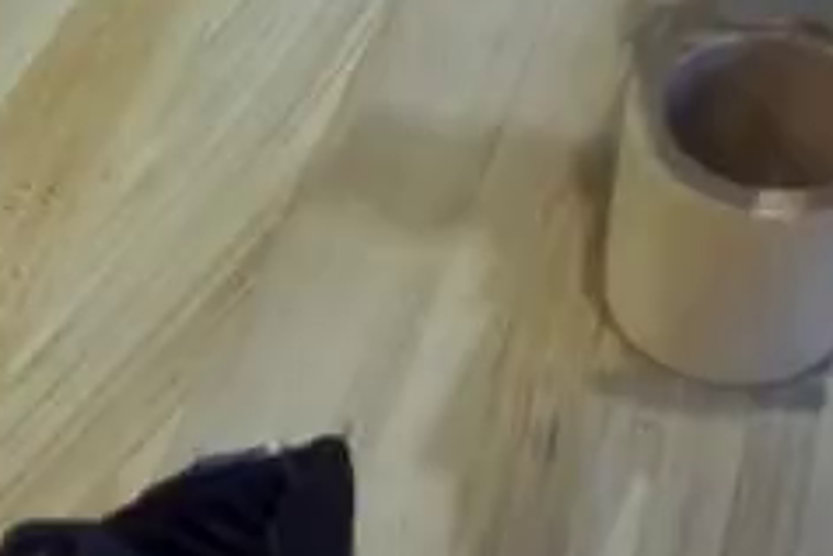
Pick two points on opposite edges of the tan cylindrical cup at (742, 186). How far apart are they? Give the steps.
Actual span ≈ 7.6 cm
Endpoints: (742, 29), (742, 382)
Apparent span = 382 - 29 = 353 px
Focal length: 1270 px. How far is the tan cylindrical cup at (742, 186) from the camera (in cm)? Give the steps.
Depth = focal length · actual span / apparent span = 1270 · 7.6 / 353 = 27.3 cm
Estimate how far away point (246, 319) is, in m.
0.31
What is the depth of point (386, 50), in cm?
35.7
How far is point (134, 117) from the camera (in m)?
0.35
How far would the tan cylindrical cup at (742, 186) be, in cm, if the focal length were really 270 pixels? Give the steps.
Depth = focal length · actual span / apparent span = 270 · 7.6 / 353 = 5.8 cm
